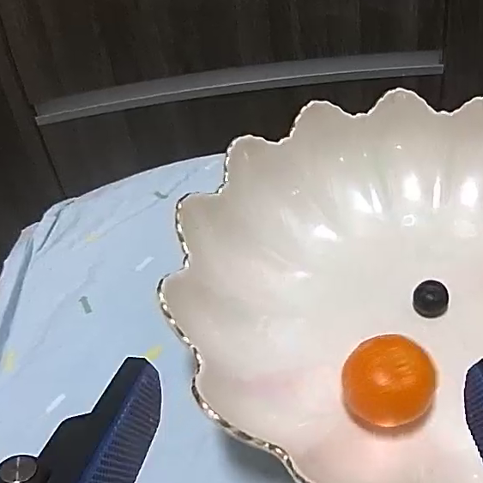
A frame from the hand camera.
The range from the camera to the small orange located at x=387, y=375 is 23.2 cm.
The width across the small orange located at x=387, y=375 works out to 4.4 cm.
